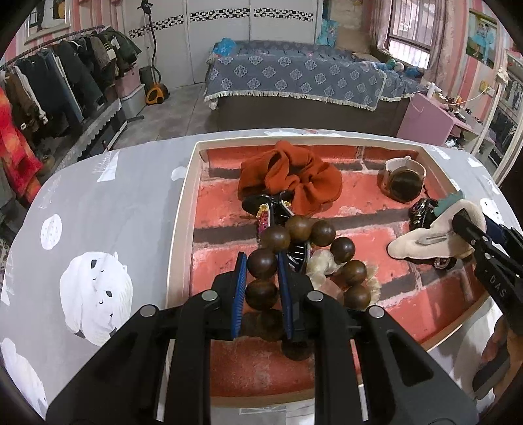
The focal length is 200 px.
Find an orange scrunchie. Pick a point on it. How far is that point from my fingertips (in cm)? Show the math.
Where the fingertips would meet: at (260, 261), depth ≈ 13.1 cm
Orange scrunchie: at (289, 167), depth ≈ 19.2 cm
Forward = object depth - fingertip depth = 19.2 - 13.1 = 6.1 cm
Right of the fingertips ≈ 2.8 cm
Down from the fingertips ≈ -7.4 cm
Total distance = √(forward² + right² + down²) = √(6.1² + 2.8² + (-7.4)²) = 10.0 cm
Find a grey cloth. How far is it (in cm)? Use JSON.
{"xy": [257, 68], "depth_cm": 104.3}
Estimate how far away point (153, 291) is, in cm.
13.9
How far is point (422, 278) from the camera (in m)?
0.14
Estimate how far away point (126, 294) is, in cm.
13.3
